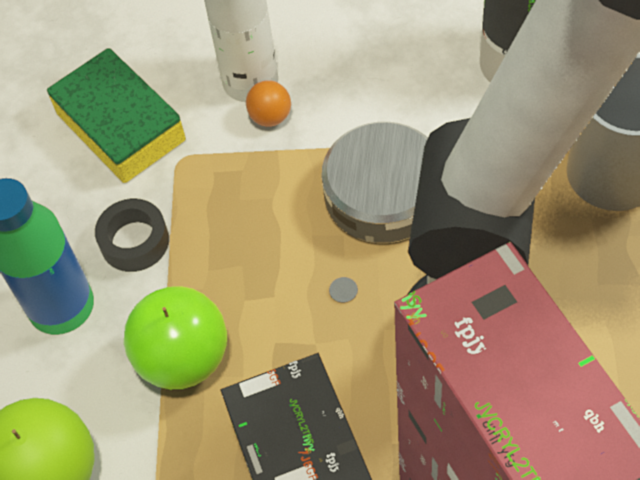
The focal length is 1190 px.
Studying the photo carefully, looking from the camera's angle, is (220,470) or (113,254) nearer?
(220,470)

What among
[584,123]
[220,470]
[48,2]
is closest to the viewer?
[584,123]

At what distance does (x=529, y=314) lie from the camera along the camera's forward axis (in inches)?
18.76

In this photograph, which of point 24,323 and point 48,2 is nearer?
point 24,323

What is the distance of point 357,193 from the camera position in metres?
0.81

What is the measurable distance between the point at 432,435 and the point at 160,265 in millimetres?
352

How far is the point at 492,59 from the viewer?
2.875 feet

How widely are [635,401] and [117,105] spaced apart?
1.376 ft

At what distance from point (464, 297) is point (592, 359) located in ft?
0.18

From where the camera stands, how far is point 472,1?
942 mm

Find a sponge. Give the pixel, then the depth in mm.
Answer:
(117, 114), 870 mm

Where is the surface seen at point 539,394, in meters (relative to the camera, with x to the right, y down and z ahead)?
(0.084, 0.059, 0.459)

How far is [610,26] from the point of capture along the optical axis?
1.547 ft

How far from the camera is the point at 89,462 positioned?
28.63 inches

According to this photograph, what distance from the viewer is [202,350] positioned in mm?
747

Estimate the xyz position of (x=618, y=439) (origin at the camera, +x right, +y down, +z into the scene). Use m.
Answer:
(0.112, 0.075, 0.448)

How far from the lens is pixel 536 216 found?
836 millimetres

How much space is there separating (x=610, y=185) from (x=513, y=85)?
11.89 inches
